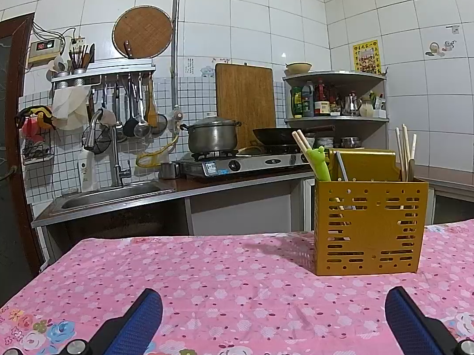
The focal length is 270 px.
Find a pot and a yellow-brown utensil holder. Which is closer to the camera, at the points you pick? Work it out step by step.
Pot: pixel (212, 134), depth ≈ 121.4 cm
Yellow-brown utensil holder: pixel (368, 225), depth ≈ 33.9 cm
Depths: 33.9 < 121.4
Closer: yellow-brown utensil holder
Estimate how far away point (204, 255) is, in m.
0.432
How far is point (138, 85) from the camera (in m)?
1.213
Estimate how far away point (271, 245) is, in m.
0.461
